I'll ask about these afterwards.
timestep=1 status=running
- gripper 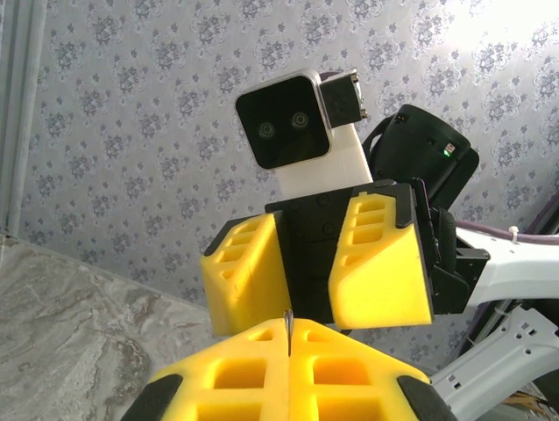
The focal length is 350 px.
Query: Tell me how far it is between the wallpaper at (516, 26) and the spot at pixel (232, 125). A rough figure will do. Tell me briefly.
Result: Approximately 0.51 m.
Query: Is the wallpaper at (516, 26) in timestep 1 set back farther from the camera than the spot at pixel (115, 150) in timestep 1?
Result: no
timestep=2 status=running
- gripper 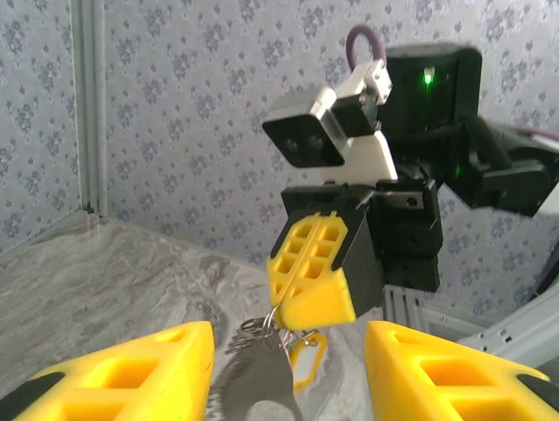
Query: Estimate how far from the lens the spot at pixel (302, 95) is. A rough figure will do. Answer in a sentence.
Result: I'd estimate 0.19 m.
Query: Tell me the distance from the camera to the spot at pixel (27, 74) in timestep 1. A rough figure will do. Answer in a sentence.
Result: The spot at pixel (27, 74) in timestep 1 sits about 0.62 m away.
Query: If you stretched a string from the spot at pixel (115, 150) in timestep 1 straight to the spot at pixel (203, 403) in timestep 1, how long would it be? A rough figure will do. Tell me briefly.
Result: Estimated: 0.70 m.
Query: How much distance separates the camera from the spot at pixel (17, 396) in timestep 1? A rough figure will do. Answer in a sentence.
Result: I'd say 0.42 m.
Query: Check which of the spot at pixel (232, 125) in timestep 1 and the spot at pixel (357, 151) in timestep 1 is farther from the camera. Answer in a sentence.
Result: The spot at pixel (232, 125) in timestep 1 is the farther one.
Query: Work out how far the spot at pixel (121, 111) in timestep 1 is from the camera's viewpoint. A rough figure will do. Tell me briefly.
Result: Close to 0.65 m.
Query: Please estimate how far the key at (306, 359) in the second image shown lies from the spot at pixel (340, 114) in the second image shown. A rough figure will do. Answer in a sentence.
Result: My estimate is 0.14 m.
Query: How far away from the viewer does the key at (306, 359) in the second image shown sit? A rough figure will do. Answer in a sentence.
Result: The depth is 0.21 m.
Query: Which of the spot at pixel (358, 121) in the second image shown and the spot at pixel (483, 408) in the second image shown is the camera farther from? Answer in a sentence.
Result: I think the spot at pixel (358, 121) in the second image shown.
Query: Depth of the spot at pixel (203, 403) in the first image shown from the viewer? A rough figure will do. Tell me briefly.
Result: Looks like 0.06 m.
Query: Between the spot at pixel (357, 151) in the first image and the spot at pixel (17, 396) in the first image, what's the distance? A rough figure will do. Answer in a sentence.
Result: The distance is about 0.50 m.
